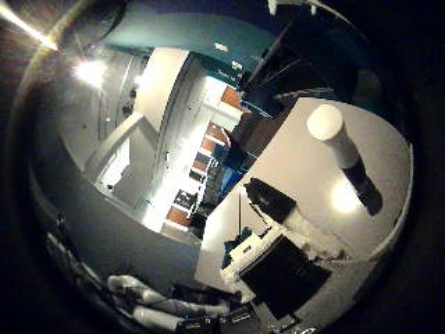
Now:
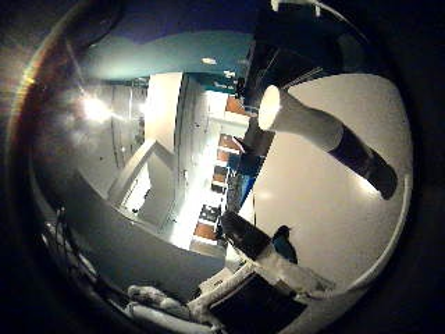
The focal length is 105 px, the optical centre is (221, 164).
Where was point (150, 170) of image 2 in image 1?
[131, 146]
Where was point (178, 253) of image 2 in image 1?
[150, 237]
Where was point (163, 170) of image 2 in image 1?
[145, 148]
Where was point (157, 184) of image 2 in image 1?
[137, 162]
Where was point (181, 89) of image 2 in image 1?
[182, 68]
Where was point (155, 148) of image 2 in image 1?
[140, 123]
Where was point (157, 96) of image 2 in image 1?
[156, 70]
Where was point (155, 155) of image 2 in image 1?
[139, 131]
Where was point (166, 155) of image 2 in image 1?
[151, 133]
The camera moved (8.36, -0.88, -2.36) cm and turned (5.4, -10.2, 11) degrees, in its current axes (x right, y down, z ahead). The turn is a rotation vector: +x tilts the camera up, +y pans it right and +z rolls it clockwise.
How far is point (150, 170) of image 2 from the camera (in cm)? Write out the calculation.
Match in image 1: (131, 146)
Lens distortion: too large to triangulate
Depth ≈ 382.8 cm
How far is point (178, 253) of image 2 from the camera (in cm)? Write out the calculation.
Match in image 1: (150, 237)
Lens distortion: too large to triangulate
Depth ≈ 159.4 cm
